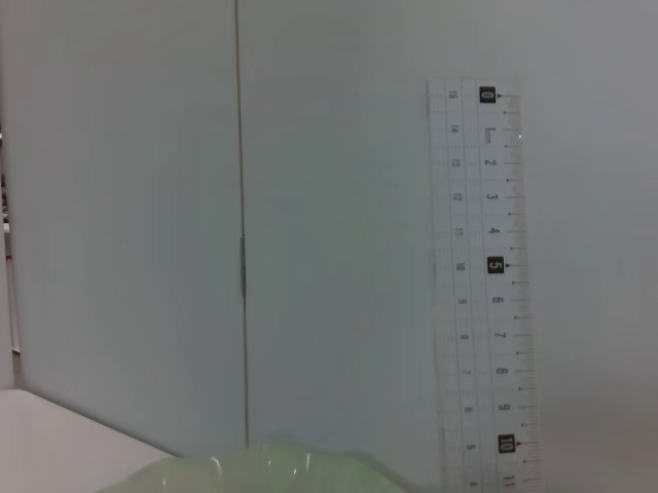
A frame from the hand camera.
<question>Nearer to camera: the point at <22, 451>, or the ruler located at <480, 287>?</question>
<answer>ruler located at <480, 287></answer>
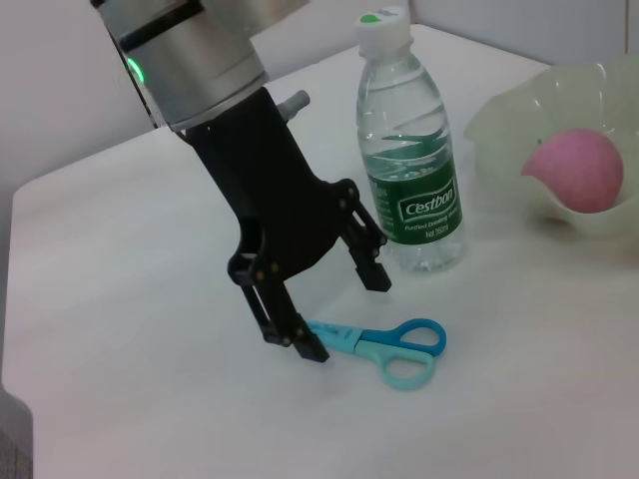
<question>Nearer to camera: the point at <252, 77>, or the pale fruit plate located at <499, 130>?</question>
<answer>point at <252, 77></answer>
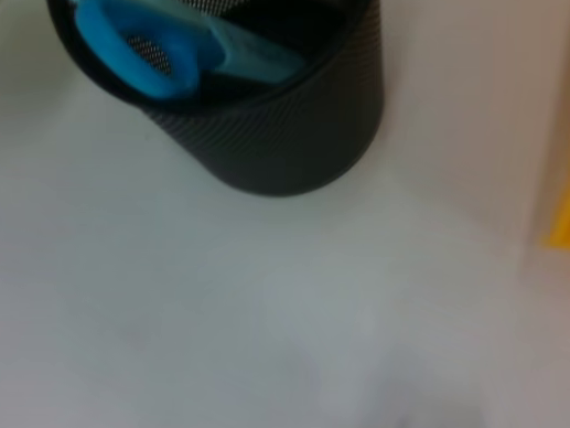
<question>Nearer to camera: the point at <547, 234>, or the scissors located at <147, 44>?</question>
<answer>scissors located at <147, 44></answer>
